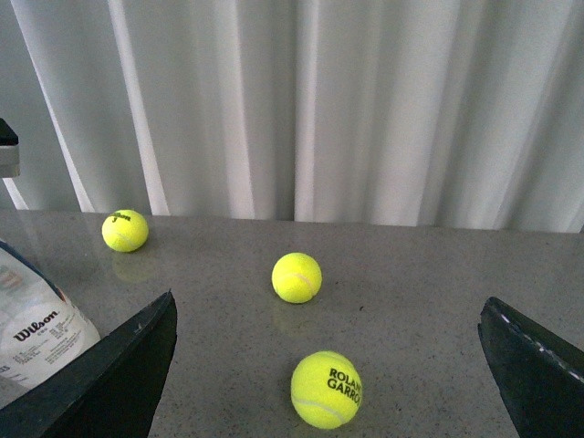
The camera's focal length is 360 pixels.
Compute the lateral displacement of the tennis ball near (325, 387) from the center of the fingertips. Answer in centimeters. 2.1 cm to the right.
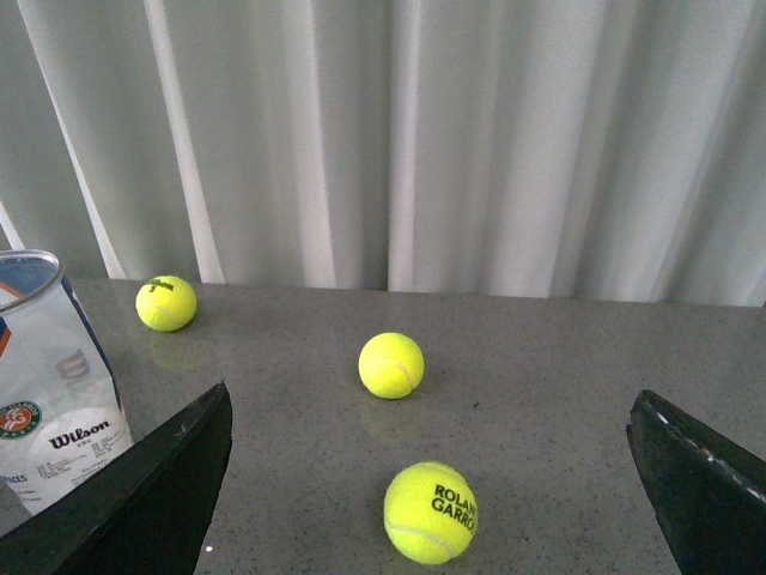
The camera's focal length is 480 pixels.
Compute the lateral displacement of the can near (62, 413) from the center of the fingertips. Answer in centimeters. 20.3 cm to the left.
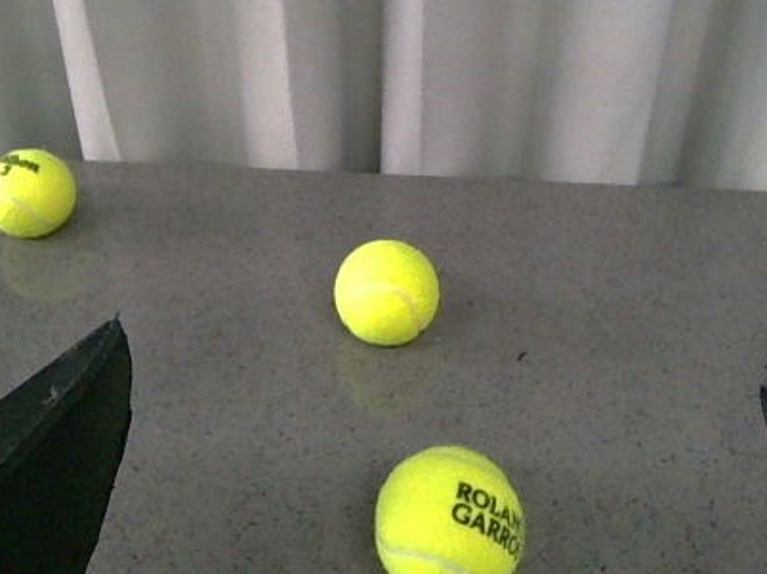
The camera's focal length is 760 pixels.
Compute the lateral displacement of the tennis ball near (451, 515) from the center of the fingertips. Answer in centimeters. 2.5 cm to the right.
